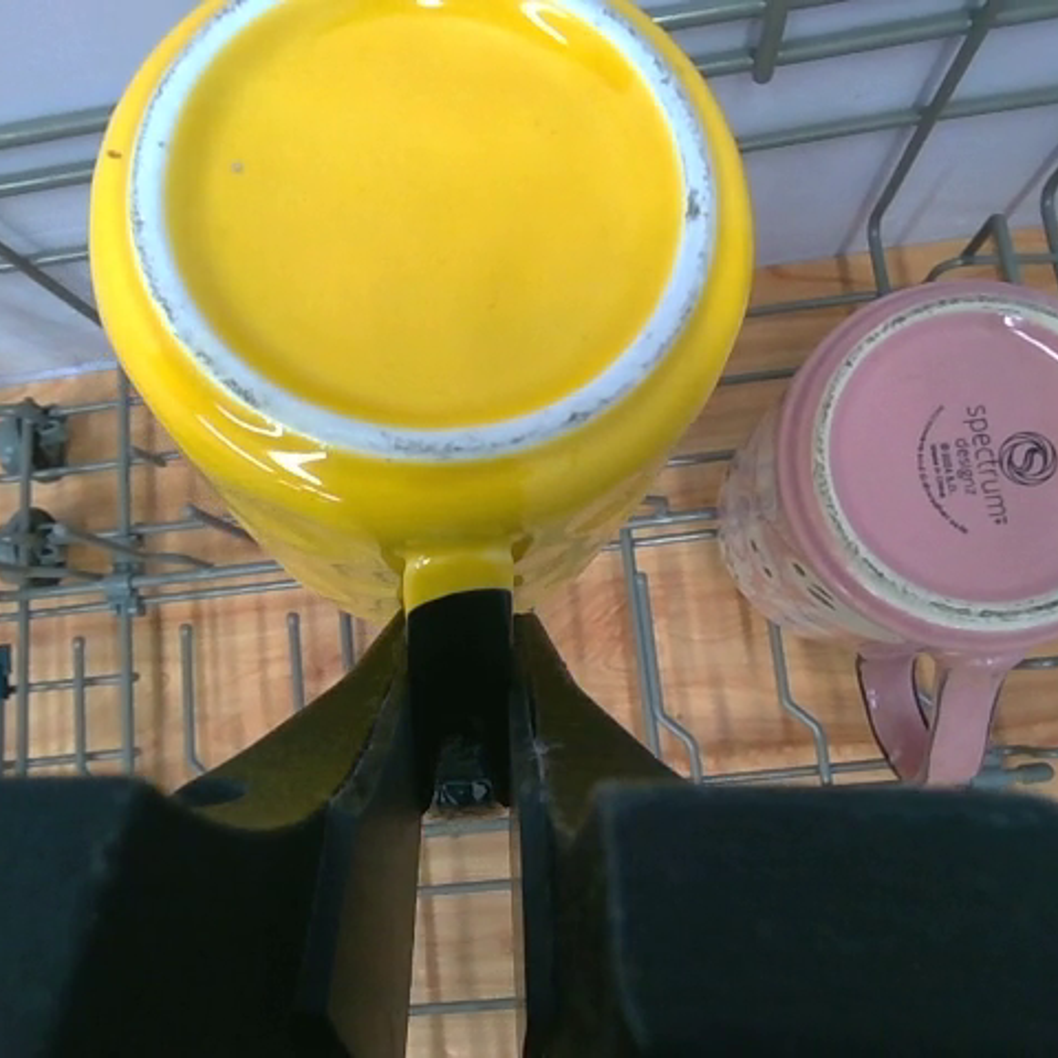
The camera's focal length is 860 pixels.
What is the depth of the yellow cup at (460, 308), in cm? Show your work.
Actual span ≈ 7.5 cm
Endpoints: (102, 308), (743, 308)
Span in the image = 743 - 102 = 641 px
Distance from the camera = focal length · actual span / span in the image = 860 · 7.5 / 641 = 10.1 cm
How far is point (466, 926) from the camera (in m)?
0.333
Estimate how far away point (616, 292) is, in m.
0.099
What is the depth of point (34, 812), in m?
0.033
